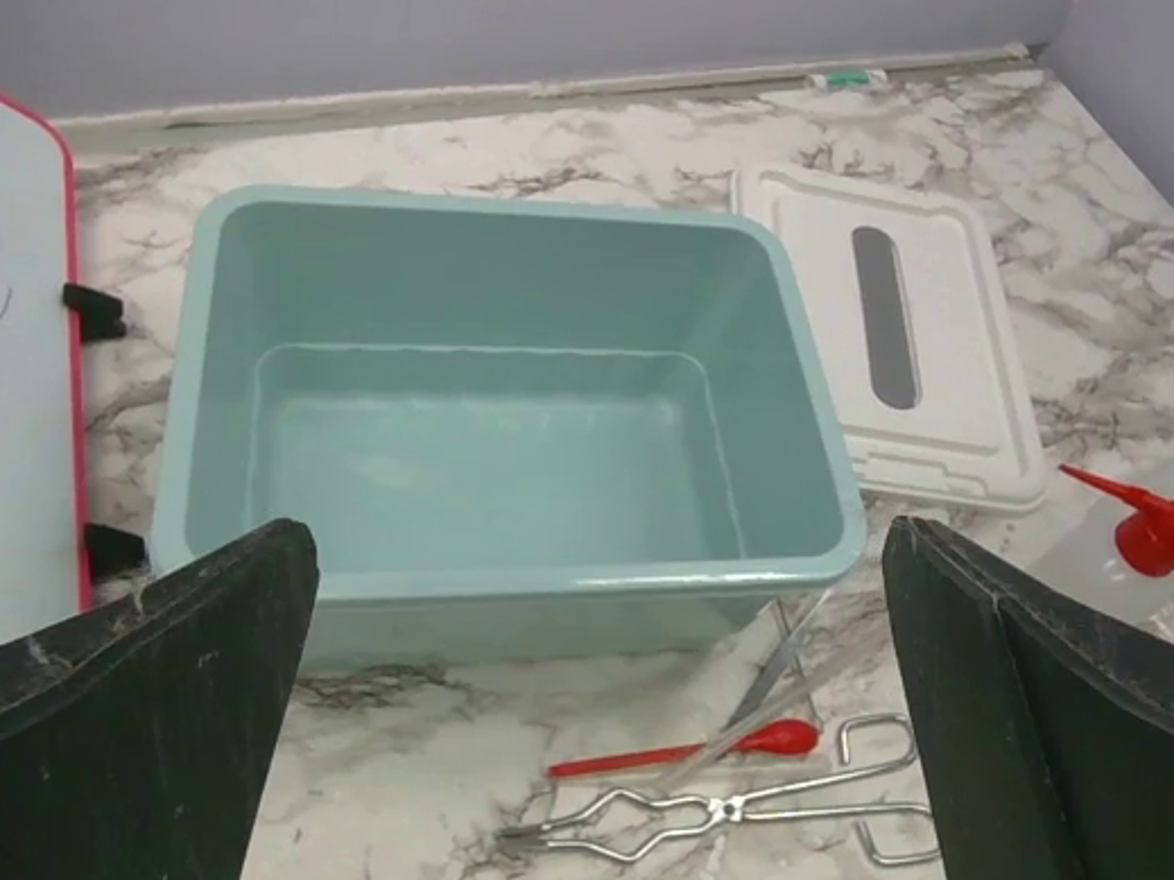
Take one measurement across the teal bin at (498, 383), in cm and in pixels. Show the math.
Actual size ≈ 28.7 cm
Edges: (170, 422), (844, 448)
Apparent size = √((844 - 170)² + (448 - 422)²) = 675 px
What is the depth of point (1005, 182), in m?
0.849
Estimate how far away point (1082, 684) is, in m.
0.085
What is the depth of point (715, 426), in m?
0.570
